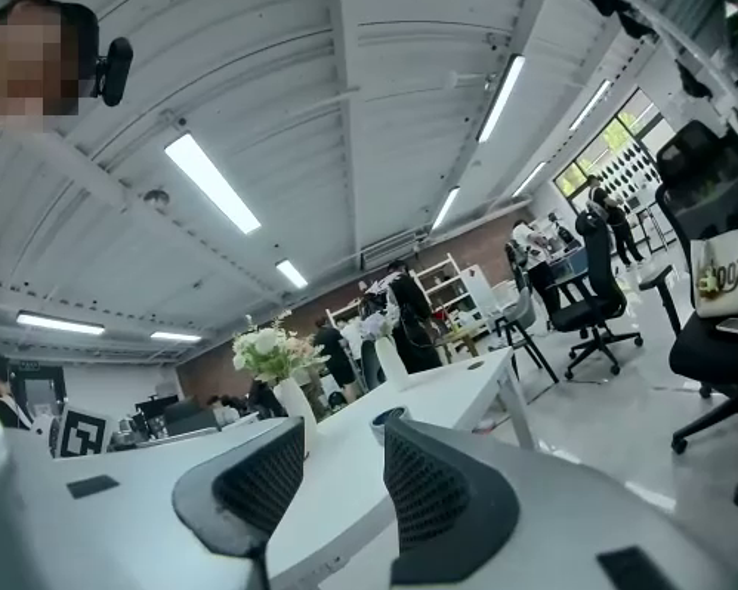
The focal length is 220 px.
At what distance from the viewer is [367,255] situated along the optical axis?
475.5cm

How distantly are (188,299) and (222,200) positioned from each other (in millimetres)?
2499

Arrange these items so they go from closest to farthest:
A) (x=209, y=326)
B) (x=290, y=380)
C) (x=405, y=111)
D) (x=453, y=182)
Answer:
(x=290, y=380) < (x=405, y=111) < (x=453, y=182) < (x=209, y=326)

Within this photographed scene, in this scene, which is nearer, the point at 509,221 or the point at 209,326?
the point at 209,326

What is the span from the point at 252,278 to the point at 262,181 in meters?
2.033

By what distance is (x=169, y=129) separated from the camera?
41.64 inches

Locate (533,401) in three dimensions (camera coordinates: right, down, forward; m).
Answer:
(1.288, 0.790, 1.441)

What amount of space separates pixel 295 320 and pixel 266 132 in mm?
3570

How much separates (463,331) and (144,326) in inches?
184.31

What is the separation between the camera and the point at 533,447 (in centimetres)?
55.4

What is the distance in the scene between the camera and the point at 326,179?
8.241 feet

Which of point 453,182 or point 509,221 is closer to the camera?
point 453,182

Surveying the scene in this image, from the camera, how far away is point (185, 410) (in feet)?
6.099

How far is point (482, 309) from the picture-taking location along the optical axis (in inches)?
174.65

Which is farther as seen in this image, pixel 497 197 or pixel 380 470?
pixel 497 197

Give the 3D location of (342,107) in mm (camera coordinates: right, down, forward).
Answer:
(-194, -1678, 1679)

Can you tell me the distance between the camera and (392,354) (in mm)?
776

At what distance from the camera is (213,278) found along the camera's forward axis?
2.993 metres

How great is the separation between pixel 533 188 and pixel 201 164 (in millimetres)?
6302

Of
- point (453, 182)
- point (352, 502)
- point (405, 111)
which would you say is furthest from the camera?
point (453, 182)

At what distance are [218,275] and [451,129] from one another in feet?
12.972

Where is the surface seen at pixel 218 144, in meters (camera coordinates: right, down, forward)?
(-1.202, -1.281, 1.425)

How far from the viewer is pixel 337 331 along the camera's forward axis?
11.825 feet
